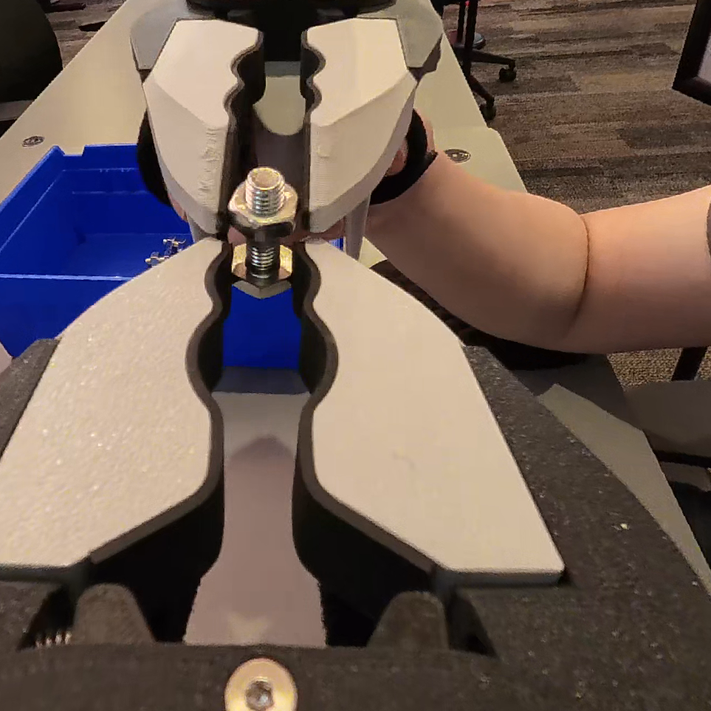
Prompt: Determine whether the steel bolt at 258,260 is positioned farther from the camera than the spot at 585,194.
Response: Nope.

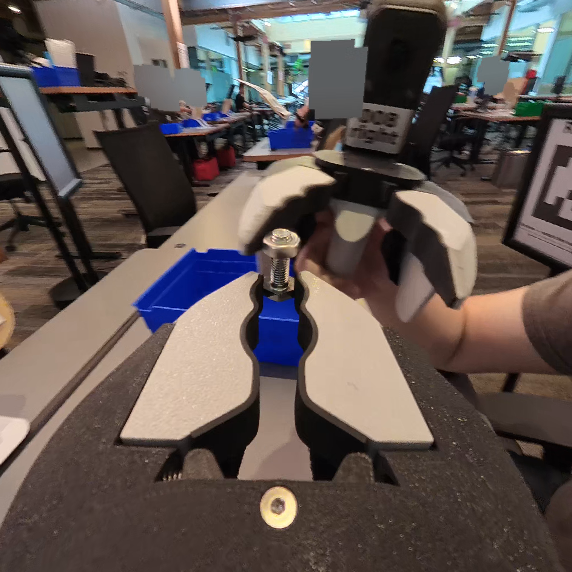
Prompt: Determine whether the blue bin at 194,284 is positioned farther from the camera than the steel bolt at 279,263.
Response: Yep.

